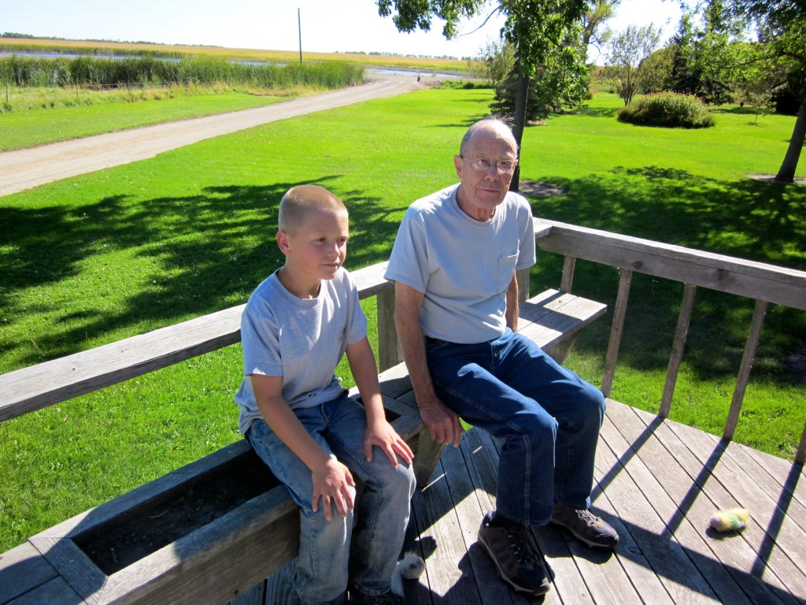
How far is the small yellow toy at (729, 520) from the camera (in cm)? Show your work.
Edge pixels: (709, 522), (750, 518)
Actual span: about 16.8 cm
Apparent span = sqrt((750 - 709)^2 + (522 - 518)^2) = 41 px
Focal length: about 570 px
Distance = focal length * actual span / apparent span = 570 * 16.8 / 41 = 233.6 cm
